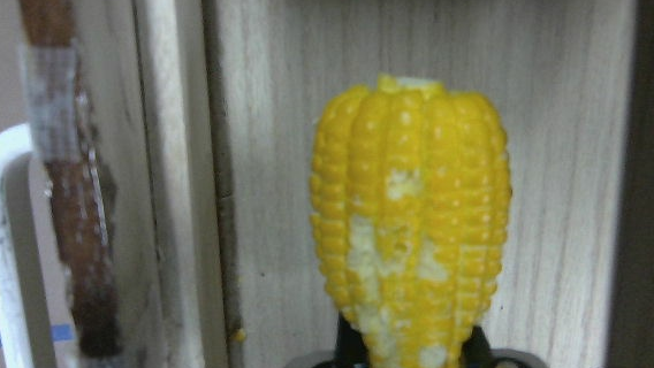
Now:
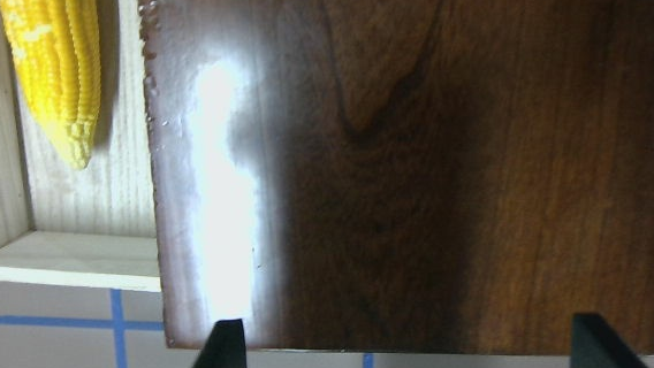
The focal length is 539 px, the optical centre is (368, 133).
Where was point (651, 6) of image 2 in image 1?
out of view
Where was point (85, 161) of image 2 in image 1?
out of view
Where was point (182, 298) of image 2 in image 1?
out of view
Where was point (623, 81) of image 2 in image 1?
out of view
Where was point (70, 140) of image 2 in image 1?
out of view
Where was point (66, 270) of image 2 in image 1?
out of view
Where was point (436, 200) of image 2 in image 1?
out of view
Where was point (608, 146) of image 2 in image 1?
out of view
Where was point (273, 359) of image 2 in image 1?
out of view
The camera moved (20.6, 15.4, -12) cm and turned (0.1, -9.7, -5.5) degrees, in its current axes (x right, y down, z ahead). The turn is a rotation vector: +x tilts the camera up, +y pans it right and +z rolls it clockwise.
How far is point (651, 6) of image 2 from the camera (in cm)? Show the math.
Match in image 1: out of view, so can't triangulate
Estimated depth ≈ 21.8 cm
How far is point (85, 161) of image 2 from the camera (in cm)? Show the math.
Match in image 1: out of view, so can't triangulate
Estimated depth ≈ 31.6 cm
